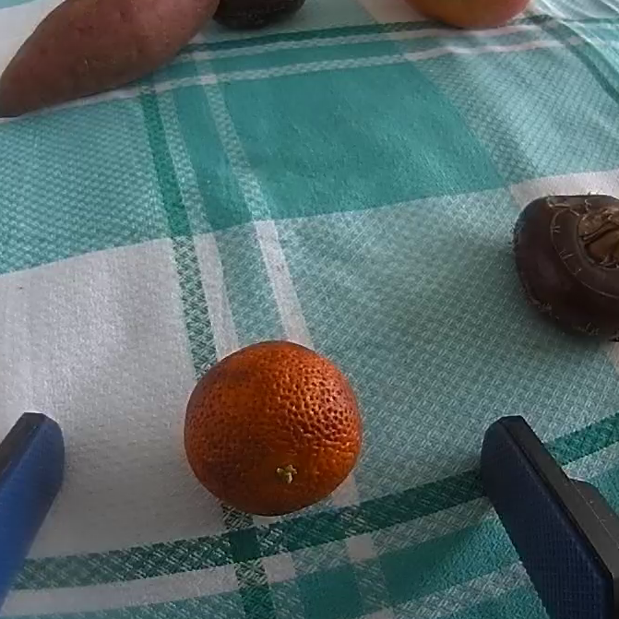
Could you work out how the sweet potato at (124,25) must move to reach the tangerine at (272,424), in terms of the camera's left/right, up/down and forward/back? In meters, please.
right: 0.048; down: 0.105; back: 0.083
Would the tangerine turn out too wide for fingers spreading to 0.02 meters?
yes
